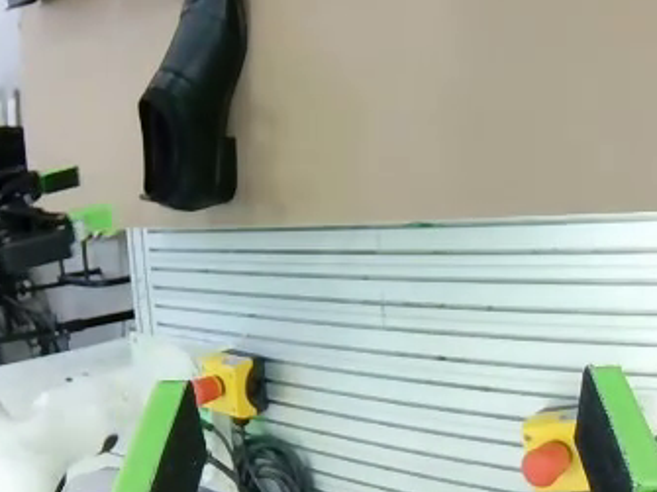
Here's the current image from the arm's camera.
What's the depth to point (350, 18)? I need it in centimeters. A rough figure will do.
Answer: Approx. 63 centimeters.
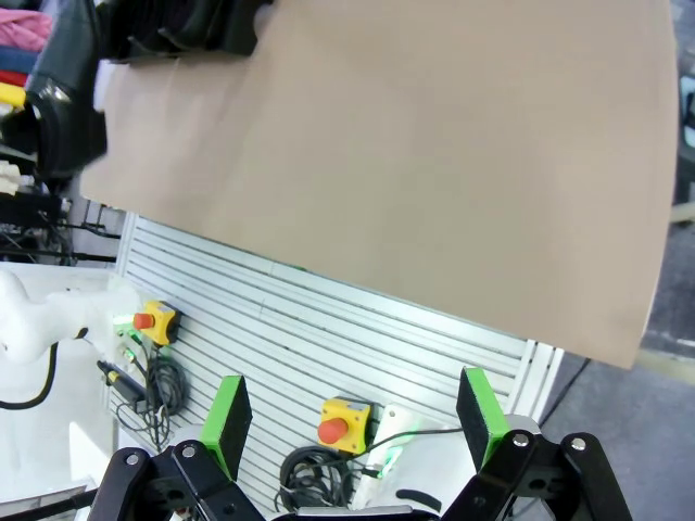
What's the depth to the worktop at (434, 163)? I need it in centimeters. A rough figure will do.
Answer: Approx. 48 centimeters.
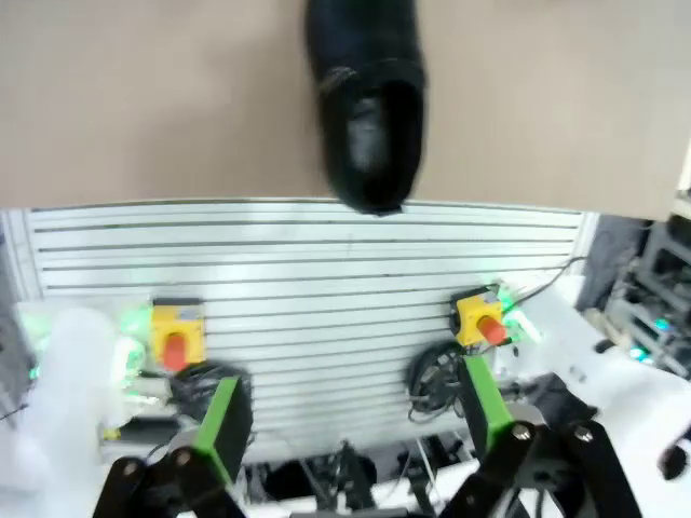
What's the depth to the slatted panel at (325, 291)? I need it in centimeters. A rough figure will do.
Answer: Approx. 60 centimeters.
